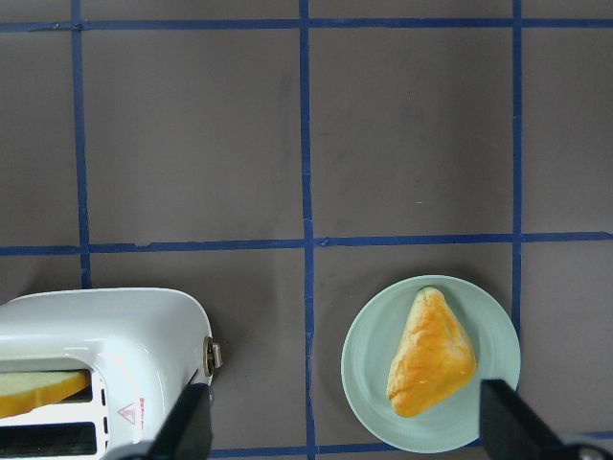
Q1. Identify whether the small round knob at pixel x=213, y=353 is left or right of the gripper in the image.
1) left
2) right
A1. 1

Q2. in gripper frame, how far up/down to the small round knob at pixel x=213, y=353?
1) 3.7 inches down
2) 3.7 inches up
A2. 1

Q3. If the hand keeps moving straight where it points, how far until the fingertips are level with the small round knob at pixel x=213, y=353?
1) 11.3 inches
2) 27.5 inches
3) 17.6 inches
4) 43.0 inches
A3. 1

